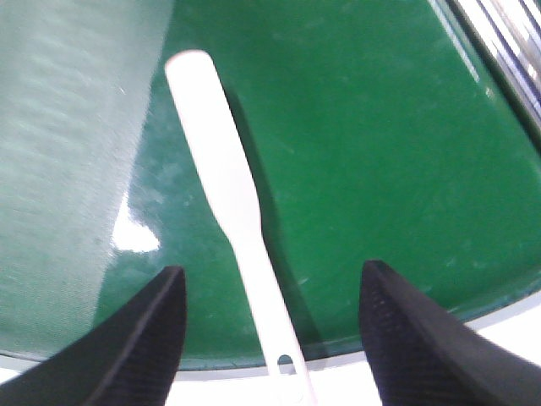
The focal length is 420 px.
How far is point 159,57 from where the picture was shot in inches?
15.17

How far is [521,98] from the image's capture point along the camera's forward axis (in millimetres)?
412

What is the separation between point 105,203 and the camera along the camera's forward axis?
360 mm

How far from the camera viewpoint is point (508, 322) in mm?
342

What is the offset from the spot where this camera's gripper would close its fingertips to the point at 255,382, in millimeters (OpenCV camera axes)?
(-12, 110, 186)

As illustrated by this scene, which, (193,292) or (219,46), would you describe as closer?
(193,292)

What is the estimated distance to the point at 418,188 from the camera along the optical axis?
388mm

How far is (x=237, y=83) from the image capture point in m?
0.389

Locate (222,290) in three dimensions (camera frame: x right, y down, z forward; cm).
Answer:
(-4.1, 8.6, 35.7)

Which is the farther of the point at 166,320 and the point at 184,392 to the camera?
the point at 184,392

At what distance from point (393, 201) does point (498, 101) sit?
0.147m

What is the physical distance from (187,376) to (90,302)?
104 millimetres

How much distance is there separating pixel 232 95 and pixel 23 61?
0.608ft

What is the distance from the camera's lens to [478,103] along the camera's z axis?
0.406 m

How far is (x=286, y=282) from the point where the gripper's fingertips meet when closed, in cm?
24.7

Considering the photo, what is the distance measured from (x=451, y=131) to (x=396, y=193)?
8.3 cm

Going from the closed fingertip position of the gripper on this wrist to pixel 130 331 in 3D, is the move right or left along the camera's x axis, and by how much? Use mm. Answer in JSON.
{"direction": "left", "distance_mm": 27}

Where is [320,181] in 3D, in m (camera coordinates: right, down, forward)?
(0.045, -0.008, 0.380)

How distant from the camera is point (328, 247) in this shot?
370mm

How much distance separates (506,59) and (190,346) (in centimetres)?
40.1

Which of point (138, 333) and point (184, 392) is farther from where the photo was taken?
point (184, 392)

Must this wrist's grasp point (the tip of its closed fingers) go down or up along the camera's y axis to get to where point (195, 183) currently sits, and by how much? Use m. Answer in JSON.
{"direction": "up", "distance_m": 0.036}

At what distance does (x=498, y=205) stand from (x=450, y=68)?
13.9 centimetres

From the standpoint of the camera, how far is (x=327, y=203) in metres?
0.377

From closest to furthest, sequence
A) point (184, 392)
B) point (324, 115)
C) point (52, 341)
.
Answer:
1. point (184, 392)
2. point (52, 341)
3. point (324, 115)

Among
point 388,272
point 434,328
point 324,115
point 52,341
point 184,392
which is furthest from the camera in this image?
point 324,115

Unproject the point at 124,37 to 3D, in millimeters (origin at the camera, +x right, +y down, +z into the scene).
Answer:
(-134, -140, 385)
